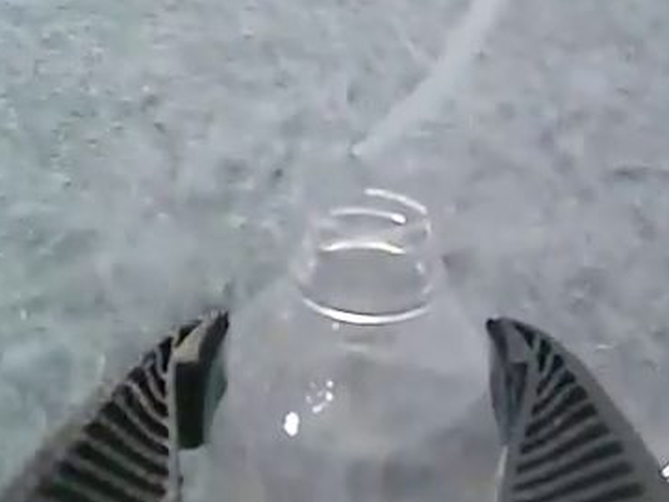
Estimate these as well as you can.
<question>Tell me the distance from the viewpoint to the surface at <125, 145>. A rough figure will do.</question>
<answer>258 millimeters</answer>
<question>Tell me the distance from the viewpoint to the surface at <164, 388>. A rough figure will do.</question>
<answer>112 millimeters</answer>
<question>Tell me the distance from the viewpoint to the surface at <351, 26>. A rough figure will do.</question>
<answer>288 millimeters</answer>
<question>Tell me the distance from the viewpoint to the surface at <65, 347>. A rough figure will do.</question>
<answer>228 millimeters</answer>
